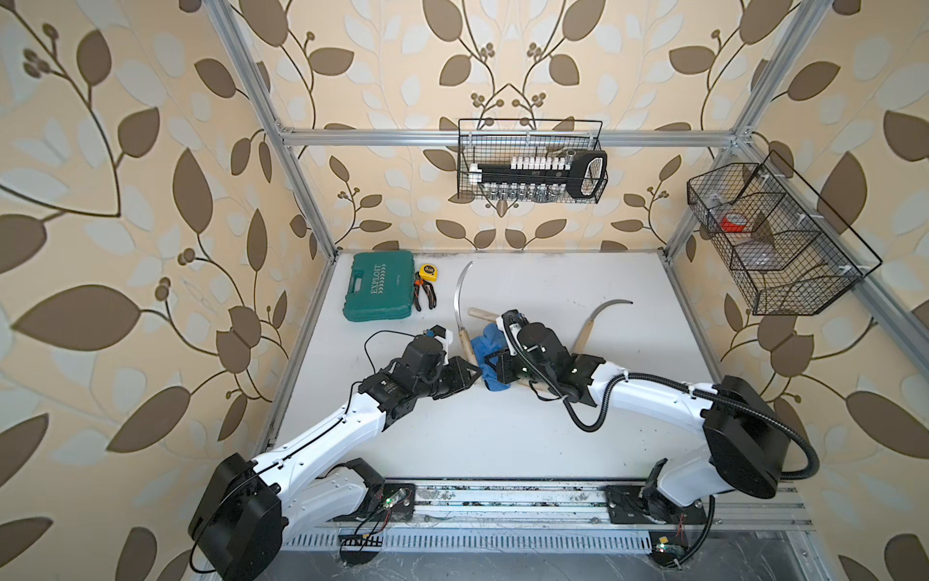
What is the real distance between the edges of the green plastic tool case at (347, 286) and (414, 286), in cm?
21.2
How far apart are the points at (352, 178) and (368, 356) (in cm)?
59.5
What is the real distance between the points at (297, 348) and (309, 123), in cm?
62.7
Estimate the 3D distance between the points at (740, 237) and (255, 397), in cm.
123.0
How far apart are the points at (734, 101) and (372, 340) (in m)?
1.03
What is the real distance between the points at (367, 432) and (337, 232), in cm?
84.8
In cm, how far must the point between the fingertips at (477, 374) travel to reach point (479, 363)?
2.5
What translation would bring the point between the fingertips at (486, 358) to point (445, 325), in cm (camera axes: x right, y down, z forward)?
-9.0, -8.1, -5.1
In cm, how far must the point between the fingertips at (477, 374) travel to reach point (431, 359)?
20.3
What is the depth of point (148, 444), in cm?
59.5
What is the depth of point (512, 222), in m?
1.18
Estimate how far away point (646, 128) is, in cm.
92.6
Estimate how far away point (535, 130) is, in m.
0.94
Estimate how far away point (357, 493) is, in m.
0.62
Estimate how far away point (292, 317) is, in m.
1.04
